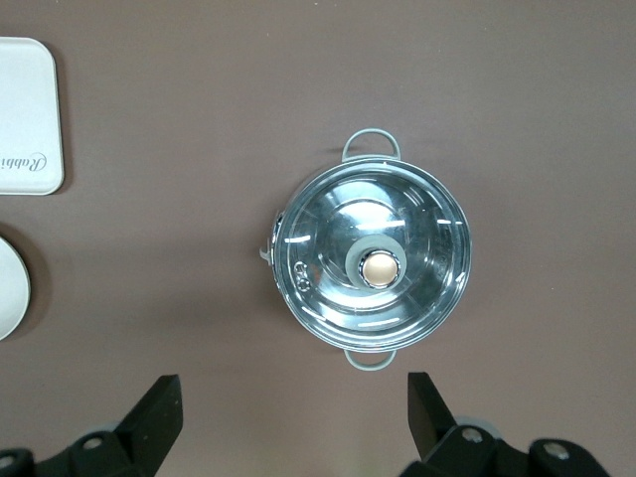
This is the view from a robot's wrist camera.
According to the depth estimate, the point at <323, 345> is 62.3 cm from the camera.
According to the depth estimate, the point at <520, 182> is 58.8 cm from the camera.
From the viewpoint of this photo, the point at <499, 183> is 58.8 cm away.
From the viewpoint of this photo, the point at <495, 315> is 62.0 cm away.
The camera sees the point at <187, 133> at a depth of 57.0 cm.
